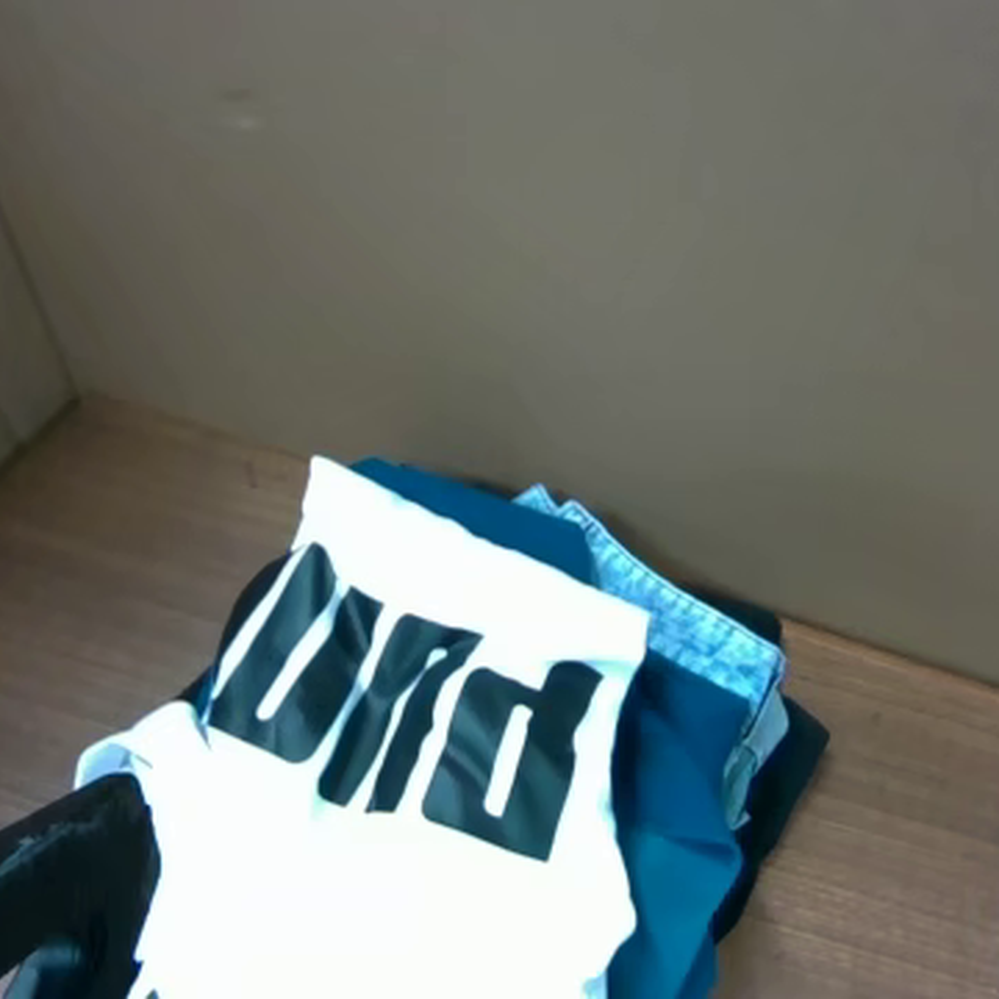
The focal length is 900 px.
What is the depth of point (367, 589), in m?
0.392
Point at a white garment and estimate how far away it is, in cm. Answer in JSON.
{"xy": [323, 900], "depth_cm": 31.4}
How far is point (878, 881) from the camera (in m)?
0.456
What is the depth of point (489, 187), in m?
0.393
